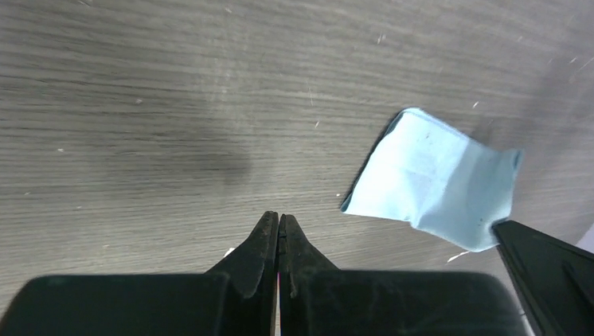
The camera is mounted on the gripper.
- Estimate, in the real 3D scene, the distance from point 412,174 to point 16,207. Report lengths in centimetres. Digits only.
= 20.4
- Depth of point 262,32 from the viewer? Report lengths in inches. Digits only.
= 5.2
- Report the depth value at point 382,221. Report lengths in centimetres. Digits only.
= 23.6
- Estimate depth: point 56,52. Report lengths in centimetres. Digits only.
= 10.5
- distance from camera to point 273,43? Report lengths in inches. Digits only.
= 5.4
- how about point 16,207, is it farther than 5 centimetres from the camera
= Yes.
